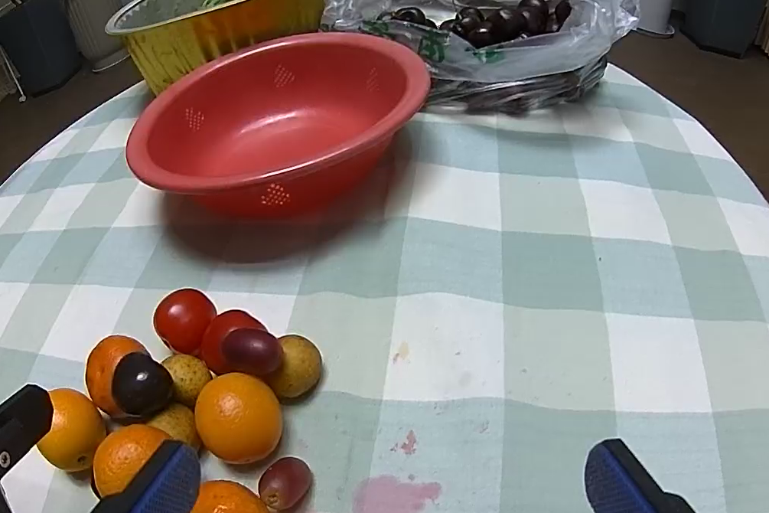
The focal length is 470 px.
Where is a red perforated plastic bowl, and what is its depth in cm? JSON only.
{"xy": [281, 125], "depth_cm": 33.5}
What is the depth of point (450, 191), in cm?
27.4
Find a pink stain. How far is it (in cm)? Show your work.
Location: (391, 501)
Opposite edges: (354, 498), (423, 508)
Size in pixels = √((423 - 354)² + (508 - 498)²) = 70 px
True size ≈ 2.7 cm
Distance from the camera = focal length × true size / size in pixels = 470 × 2.7 / 70 = 18.1 cm
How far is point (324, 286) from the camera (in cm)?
23.9
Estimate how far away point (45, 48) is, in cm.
154.3
